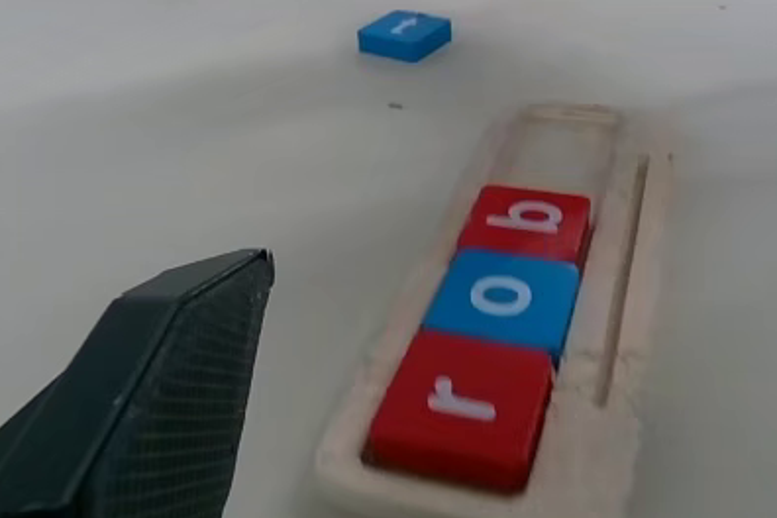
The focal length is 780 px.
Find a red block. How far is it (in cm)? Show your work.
Position in the image: (462, 411)
Endpoints: (386, 394), (540, 425)
Size in the image = sqrt((540 - 386)^2 + (425 - 394)^2) = 157 px
True size ≈ 3.2 cm
Depth = focal length * true size / size in the image = 780 * 3.2 / 157 = 15.9 cm
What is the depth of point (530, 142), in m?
0.268
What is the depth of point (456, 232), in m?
0.224
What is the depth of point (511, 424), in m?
0.154
